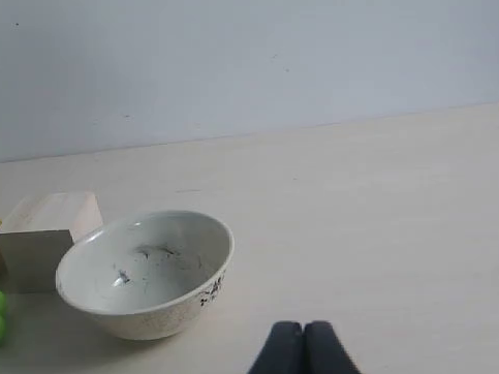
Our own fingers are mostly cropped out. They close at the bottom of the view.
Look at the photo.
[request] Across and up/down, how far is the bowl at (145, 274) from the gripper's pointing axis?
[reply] left 125 mm, down 117 mm
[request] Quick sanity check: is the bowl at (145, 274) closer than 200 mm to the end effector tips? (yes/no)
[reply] no
